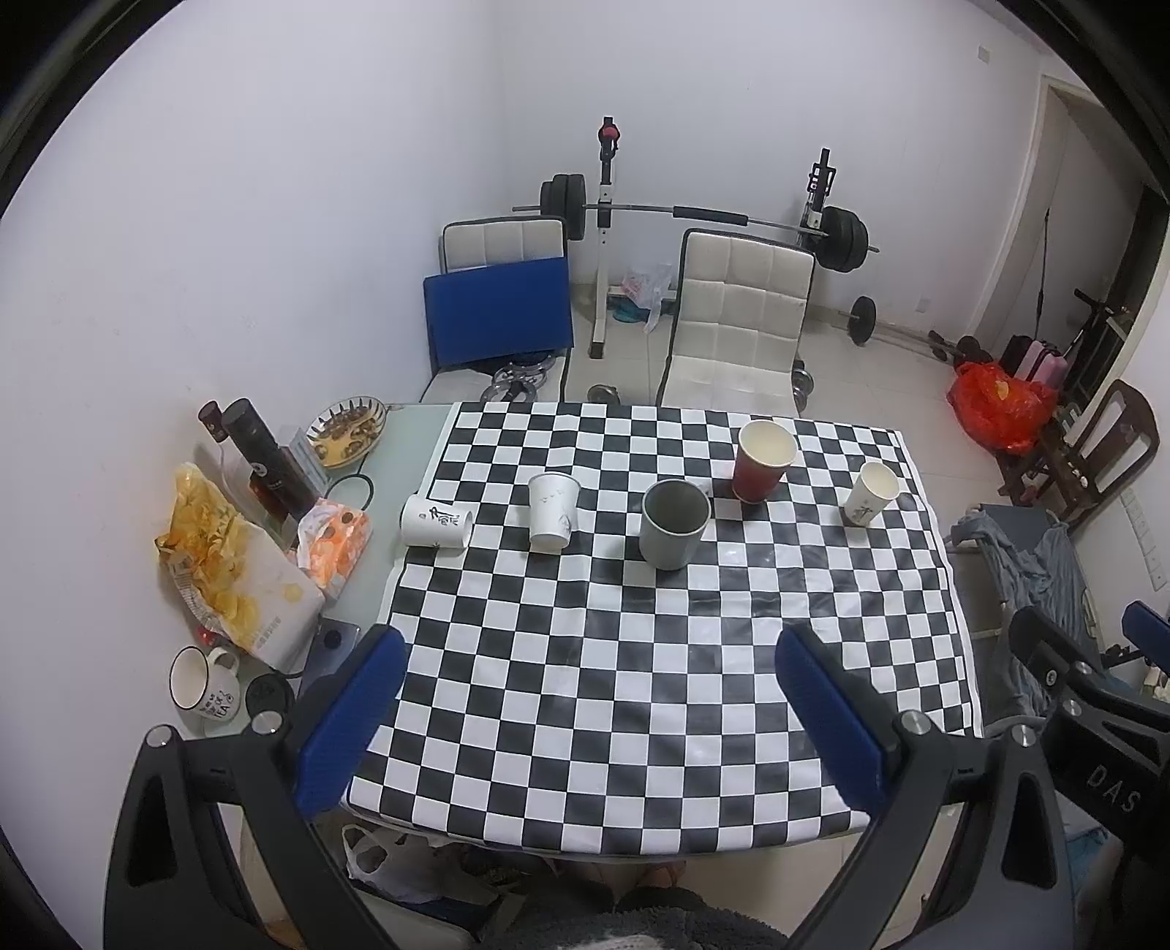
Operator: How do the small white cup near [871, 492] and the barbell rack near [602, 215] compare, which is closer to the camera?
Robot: The small white cup is the nearer one.
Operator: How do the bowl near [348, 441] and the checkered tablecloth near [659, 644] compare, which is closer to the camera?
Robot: The checkered tablecloth is the nearer one.
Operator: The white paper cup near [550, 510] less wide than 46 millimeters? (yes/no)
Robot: No
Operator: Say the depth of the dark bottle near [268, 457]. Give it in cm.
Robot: Roughly 50.9 centimeters from the viewpoint.
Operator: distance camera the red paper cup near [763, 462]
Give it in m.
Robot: About 0.588 meters.
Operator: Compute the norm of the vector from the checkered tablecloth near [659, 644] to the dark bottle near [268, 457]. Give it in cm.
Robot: About 59.3 centimeters, straight-line.
